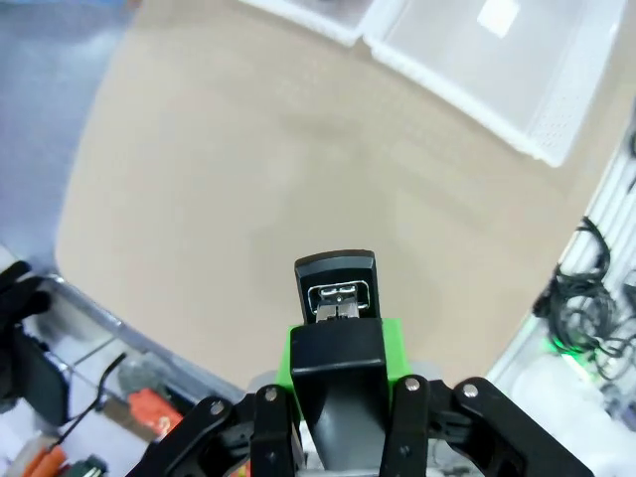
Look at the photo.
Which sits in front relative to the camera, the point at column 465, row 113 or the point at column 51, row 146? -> the point at column 465, row 113
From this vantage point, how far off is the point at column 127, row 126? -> 36.8 centimetres
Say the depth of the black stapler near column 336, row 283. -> 13.7 centimetres
